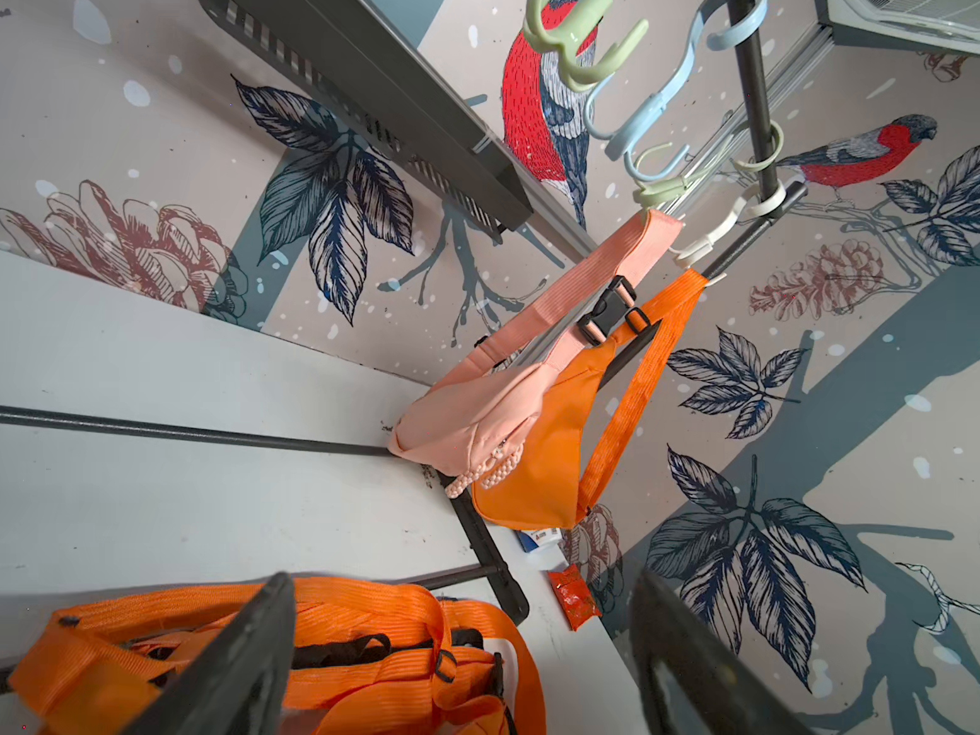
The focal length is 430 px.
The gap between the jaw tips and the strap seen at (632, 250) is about 0.40 m.
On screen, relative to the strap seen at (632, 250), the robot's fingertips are lower.
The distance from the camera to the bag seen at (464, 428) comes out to 0.45 m.
